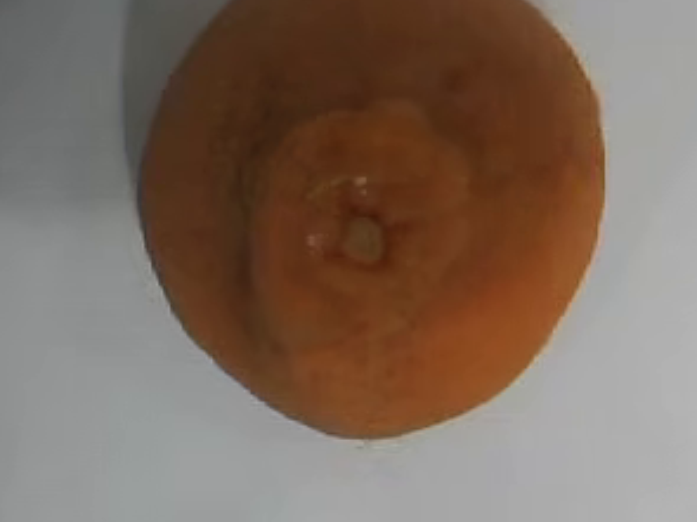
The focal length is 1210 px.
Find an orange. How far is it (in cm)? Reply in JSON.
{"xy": [374, 164], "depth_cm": 18.0}
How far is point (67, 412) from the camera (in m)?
0.252
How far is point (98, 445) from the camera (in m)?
0.253
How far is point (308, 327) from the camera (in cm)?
19.0
